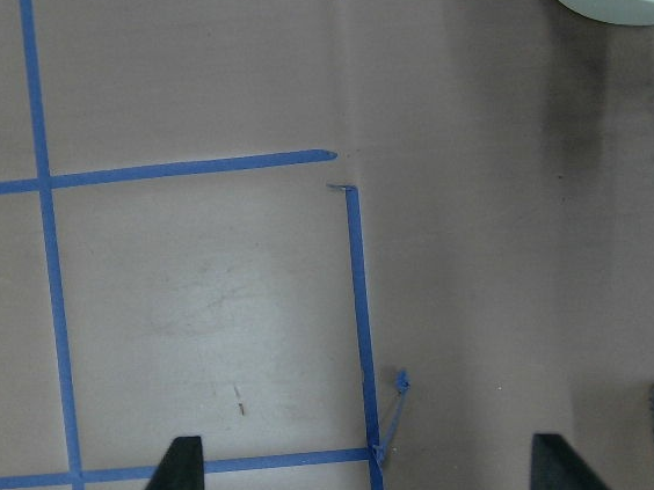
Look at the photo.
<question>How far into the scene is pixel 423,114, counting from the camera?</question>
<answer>approx. 41.9 centimetres</answer>
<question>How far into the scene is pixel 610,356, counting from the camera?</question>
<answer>approx. 41.7 centimetres</answer>
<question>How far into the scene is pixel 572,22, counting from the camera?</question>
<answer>approx. 41.4 centimetres</answer>
